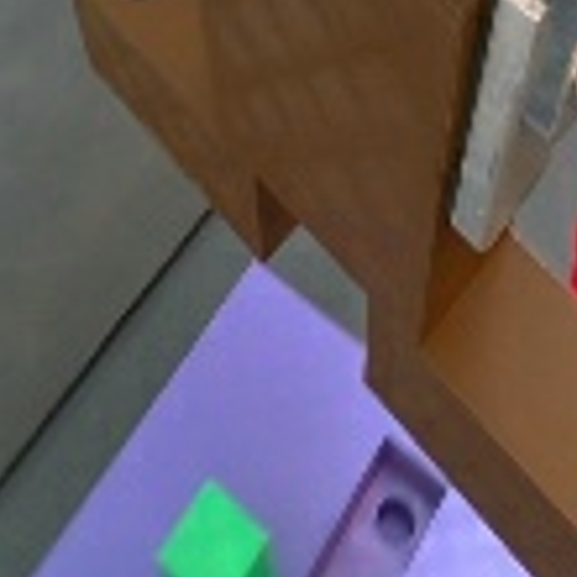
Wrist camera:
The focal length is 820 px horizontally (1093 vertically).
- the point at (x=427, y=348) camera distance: 17.5 cm
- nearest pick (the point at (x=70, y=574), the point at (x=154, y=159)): the point at (x=70, y=574)
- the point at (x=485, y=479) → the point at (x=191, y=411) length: 23.5 cm
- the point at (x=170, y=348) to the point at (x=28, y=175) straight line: 10.8 cm
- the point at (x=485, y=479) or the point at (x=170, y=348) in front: the point at (x=485, y=479)
